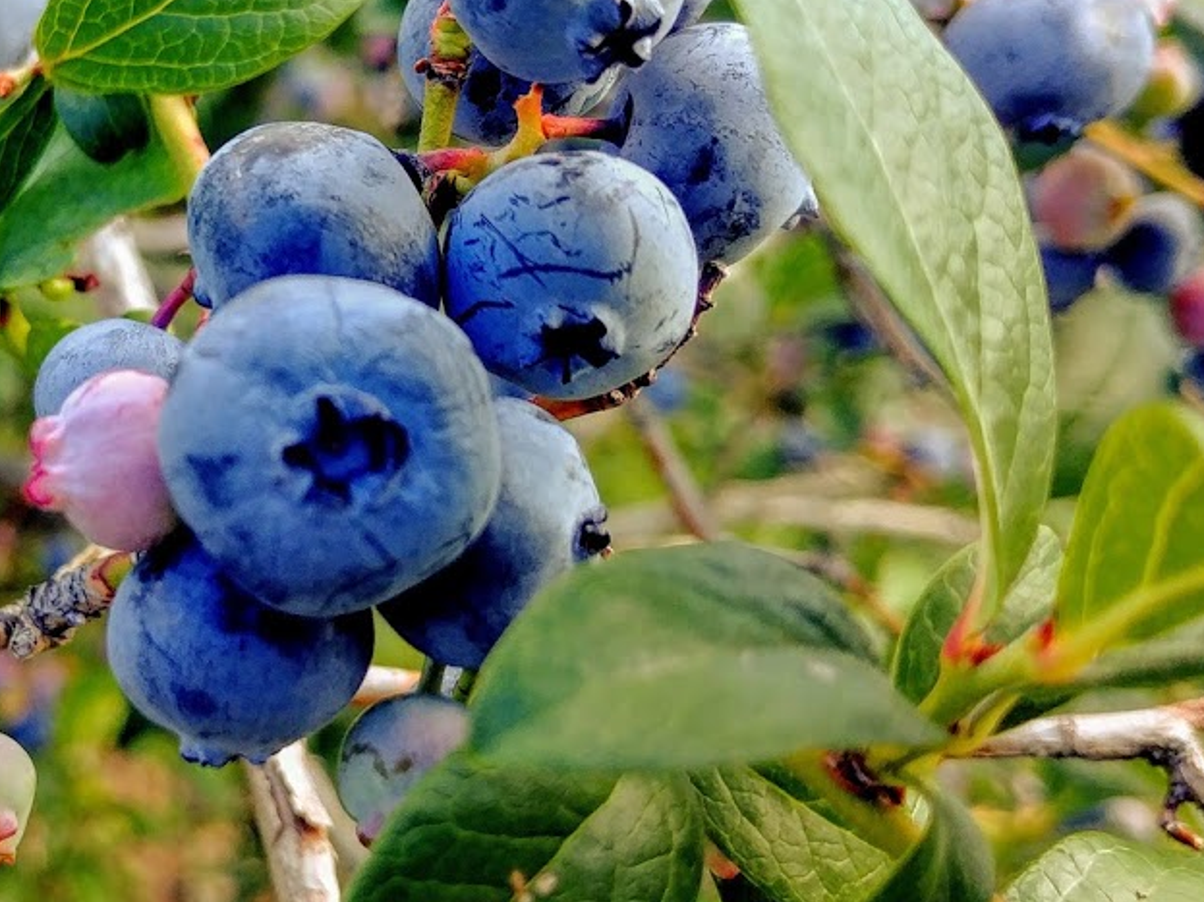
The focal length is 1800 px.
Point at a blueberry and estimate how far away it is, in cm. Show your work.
Location: (329, 441)
Edges: (194, 340), (466, 543)
Apparent size = sqrt((466 - 194)**2 + (543 - 340)**2) = 339 px
Real size ~ 1.6 cm
Depth = focal length * real size / apparent size = 1800 * 1.6 / 339 = 8.5 cm
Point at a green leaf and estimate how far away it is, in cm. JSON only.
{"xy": [862, 112], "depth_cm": 8.9}
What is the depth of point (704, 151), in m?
0.102
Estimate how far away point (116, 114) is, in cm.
12.7
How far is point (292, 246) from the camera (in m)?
0.093
